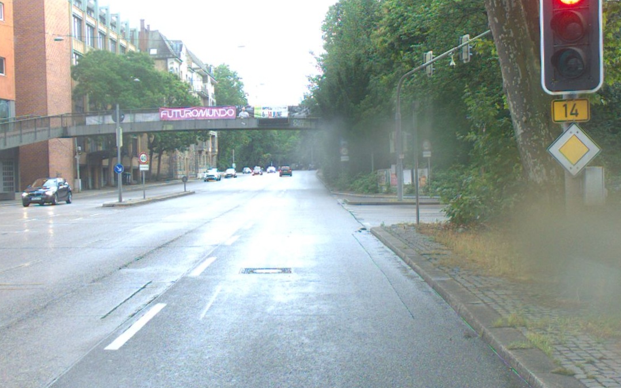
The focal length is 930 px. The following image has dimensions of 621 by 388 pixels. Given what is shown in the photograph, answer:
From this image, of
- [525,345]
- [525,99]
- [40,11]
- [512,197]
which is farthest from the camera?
[40,11]

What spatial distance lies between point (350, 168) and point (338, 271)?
48140 mm

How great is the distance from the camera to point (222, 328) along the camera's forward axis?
917 centimetres

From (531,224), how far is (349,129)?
41963 millimetres

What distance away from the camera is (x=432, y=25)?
54146 millimetres

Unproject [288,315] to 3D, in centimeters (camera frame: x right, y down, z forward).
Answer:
(-23, 124, 1003)

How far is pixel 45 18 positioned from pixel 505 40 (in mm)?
61902

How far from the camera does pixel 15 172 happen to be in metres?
71.8

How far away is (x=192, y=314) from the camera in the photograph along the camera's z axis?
396 inches

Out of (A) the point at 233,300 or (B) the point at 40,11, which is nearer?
(A) the point at 233,300

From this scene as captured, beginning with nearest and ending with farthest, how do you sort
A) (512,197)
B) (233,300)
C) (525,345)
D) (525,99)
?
(525,345) < (233,300) < (512,197) < (525,99)

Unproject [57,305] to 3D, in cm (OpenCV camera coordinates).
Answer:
(-296, 124, 1090)

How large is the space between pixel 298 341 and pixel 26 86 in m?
73.5

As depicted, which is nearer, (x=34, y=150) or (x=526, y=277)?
(x=526, y=277)

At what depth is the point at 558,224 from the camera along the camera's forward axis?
21308mm

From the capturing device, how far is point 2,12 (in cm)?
7043

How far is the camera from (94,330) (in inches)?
361

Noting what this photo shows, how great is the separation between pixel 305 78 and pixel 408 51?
957 centimetres

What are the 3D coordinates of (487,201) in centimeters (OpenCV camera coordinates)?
(401, 15, 2106)

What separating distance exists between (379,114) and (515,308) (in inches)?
2048

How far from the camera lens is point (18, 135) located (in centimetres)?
6453

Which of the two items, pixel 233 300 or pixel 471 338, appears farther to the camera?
pixel 233 300

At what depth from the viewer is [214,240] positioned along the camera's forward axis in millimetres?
21066
